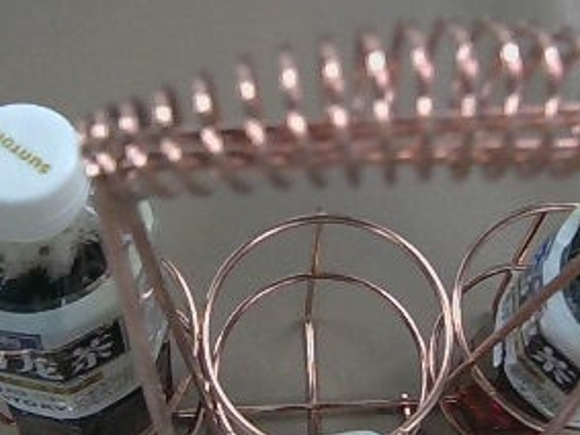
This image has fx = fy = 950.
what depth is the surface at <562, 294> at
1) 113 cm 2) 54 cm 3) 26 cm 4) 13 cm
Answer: 3) 26 cm
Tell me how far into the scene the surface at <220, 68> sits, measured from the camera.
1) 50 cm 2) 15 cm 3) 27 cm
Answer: 1) 50 cm
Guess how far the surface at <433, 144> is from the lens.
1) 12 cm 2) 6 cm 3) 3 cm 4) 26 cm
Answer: 1) 12 cm
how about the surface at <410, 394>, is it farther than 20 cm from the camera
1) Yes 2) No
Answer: 1) Yes
